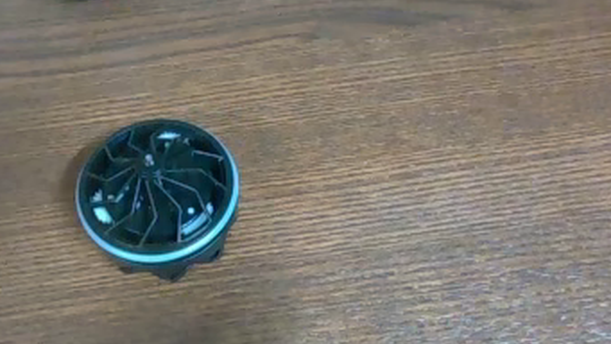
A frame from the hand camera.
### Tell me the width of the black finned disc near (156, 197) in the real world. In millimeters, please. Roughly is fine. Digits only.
51

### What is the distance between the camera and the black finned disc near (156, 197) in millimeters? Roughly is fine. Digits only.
185

